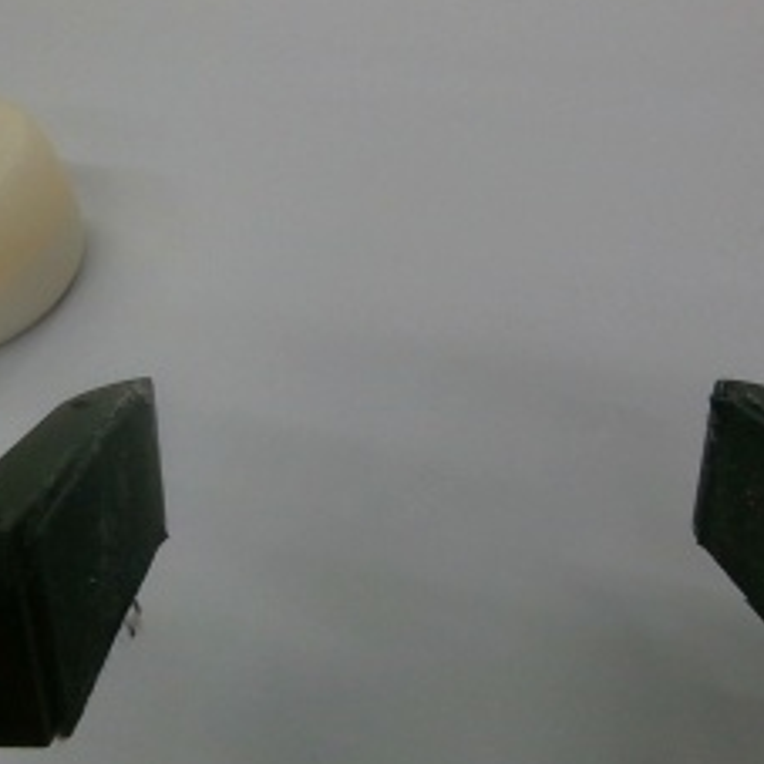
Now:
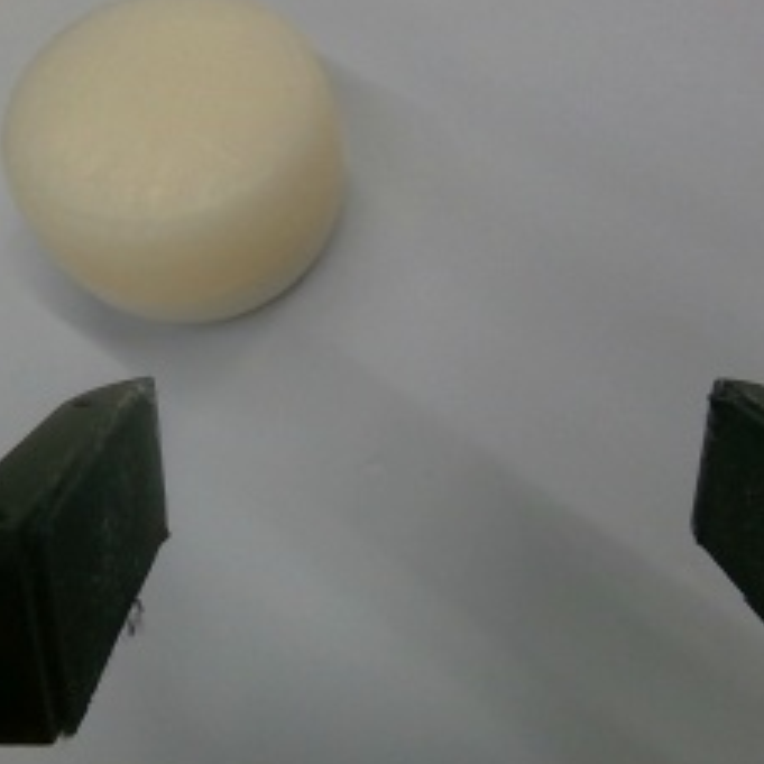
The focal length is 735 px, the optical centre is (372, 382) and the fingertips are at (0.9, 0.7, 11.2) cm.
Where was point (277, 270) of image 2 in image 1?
[27, 281]
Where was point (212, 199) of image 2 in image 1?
out of view
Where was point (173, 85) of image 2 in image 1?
out of view
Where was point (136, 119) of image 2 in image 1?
out of view
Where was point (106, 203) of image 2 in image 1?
out of view
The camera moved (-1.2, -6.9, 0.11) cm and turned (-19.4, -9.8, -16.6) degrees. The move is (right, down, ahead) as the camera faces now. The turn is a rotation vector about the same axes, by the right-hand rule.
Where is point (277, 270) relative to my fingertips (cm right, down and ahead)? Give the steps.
Match in image 1: (27, 281)
Lens distortion: small
Corrected for the turn = (27, 281) rotated by (19.4, 9.8, 16.6) degrees = (218, -65)
Shift in y = -65 - 270 = -335 px
Pixels from centre = -65 - 382 = -447 px
Depth = (focal length · move down - pixels from centre · move ahead) / shift = (735 · (-6.9) - (-447) · 0.11) / (-335) = (-5071.5 - (-49.17)) / (-335) = -5022.33 / (-335) = 15.0 cm
Right of the camera = (x - centre x) · depth / focal length = (277 - 372) · 15.0 / 735 = -1.9 cm
Down from the camera = (y - centre y) · depth / focal length = (270 - 382) · 15.0 / 735 = -2.3 cm
Offset = (right, down, depth) - fingertips = (-1.9, -2.3, 15.0) - (0.9, 0.7, 11.2) = (-2.8, -3.0, 3.8) cm
Between the fingers? no
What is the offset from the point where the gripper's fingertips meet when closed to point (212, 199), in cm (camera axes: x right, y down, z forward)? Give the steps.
Match in image 1: out of view, so can't triangulate
Estimated depth ≈ 12.9 cm
Right of the camera = (x - centre x) · depth / focal length = (212 - 372) · 12.9 / 735 = -2.8 cm
Down from the camera = (y - centre y) · depth / focal length = (199 - 382) · 12.9 / 735 = -3.2 cm
Offset = (right, down, depth) - fingertips = (-2.8, -3.2, 12.9) - (0.9, 0.7, 11.2) = (-3.7, -3.9, 1.7) cm
Between the fingers? no
